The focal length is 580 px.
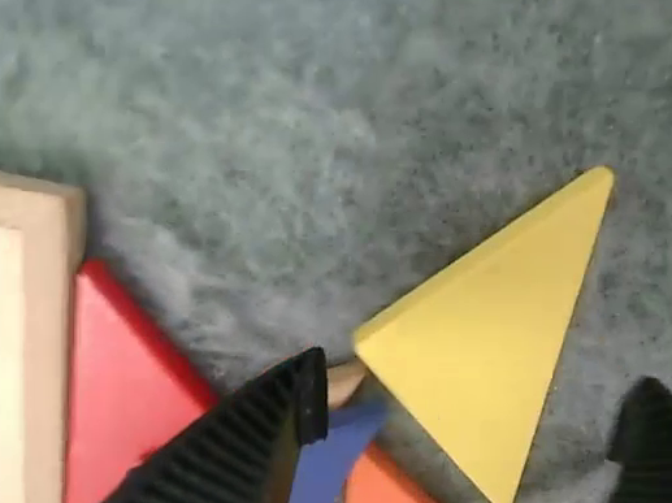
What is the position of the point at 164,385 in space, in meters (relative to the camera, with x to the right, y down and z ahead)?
(-0.042, 0.033, 0.146)

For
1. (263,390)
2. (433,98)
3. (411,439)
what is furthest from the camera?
(411,439)

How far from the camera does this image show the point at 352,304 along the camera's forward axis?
5.75 inches

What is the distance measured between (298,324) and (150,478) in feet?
0.216

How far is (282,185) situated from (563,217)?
0.064 metres

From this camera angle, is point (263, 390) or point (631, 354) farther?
point (631, 354)

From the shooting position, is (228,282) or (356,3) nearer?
(356,3)

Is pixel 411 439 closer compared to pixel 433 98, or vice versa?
pixel 433 98

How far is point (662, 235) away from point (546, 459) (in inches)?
2.66

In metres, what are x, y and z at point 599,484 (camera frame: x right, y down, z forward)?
(0.074, 0.065, 0.158)

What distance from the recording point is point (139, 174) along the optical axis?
139 mm

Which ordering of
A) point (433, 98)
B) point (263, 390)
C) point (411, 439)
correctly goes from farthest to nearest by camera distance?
point (411, 439) > point (433, 98) > point (263, 390)

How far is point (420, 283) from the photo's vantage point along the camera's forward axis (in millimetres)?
143

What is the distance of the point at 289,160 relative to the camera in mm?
136

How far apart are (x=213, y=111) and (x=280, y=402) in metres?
0.067

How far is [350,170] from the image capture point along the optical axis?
0.136m

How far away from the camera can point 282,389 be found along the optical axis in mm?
109

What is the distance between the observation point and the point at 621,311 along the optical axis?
0.464 ft

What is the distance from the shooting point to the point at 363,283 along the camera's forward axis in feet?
0.473

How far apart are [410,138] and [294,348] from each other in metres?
0.061

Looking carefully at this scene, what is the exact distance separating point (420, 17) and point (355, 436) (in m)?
0.095

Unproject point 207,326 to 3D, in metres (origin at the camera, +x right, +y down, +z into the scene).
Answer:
(-0.033, 0.019, 0.150)

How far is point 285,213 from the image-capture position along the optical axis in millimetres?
140
